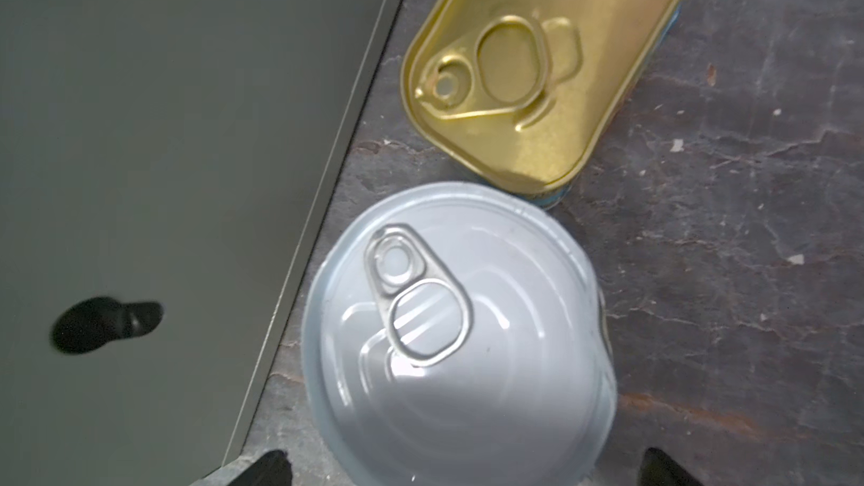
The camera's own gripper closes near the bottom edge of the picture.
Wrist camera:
The gripper's remaining advance to be level with the flat gold tin @ 533,71 is 4 centimetres.
Measured left/right from the fingertips, the flat gold tin @ 533,71 sits 2 centimetres to the right.
The distance from the fingertips to the short silver-lidded can @ 455,353 is 3 centimetres.
